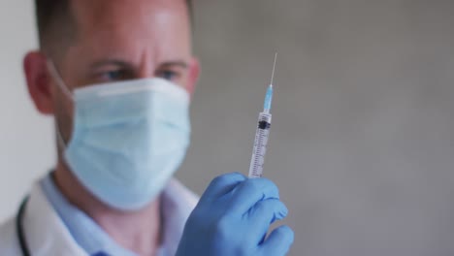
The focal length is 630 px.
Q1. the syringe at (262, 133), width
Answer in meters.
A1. Maybe 0.012 metres.

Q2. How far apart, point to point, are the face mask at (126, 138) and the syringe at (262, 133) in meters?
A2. The distance is about 0.119 metres.

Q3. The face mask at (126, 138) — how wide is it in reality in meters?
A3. I'd say 0.140 metres.

